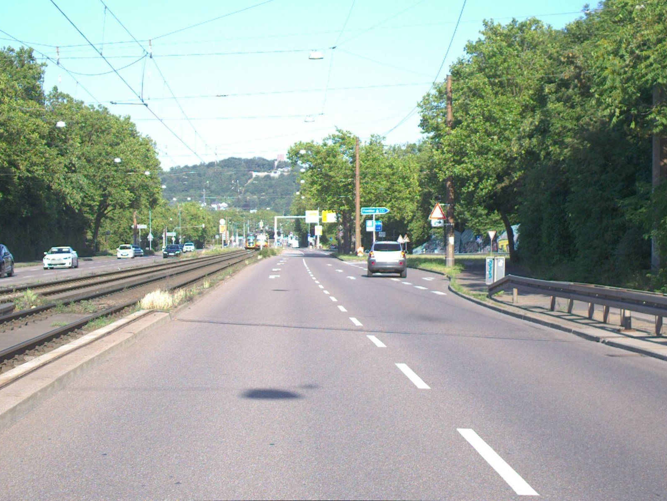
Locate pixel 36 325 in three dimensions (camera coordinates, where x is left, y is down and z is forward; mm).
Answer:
(5184, 1307, 24819)

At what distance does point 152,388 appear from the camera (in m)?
14.0

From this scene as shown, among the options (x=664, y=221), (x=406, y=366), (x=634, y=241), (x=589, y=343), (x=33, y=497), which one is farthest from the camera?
(x=634, y=241)

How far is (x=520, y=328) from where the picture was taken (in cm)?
2608

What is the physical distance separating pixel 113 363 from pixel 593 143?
29.2 meters

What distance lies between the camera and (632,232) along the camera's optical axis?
135ft

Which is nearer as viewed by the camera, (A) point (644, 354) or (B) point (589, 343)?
(A) point (644, 354)

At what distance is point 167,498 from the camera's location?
8.16 m

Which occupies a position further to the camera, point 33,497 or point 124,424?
point 124,424

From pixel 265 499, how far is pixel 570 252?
47611 mm

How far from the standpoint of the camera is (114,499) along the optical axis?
8182 millimetres

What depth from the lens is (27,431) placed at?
10.7 meters

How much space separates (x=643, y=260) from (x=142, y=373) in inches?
1025

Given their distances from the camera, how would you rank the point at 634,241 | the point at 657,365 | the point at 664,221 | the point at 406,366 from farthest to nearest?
the point at 634,241
the point at 664,221
the point at 657,365
the point at 406,366

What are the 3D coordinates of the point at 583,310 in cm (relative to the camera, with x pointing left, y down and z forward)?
(-513, 122, 2939)

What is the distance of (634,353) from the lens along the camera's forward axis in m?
20.3

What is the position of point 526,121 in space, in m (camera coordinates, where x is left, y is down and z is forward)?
(-10.71, -7.12, 79.44)

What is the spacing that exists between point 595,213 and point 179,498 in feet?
121

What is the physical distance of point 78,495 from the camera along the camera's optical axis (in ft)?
27.1

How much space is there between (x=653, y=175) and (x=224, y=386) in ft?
90.6

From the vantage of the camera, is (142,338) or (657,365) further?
(142,338)

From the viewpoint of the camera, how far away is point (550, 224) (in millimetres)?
59893

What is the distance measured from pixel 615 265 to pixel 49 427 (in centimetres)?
3302
